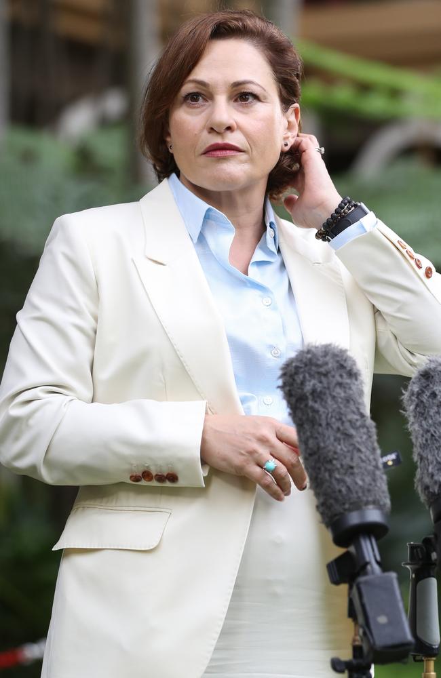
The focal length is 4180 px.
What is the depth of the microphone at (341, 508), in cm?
445.5
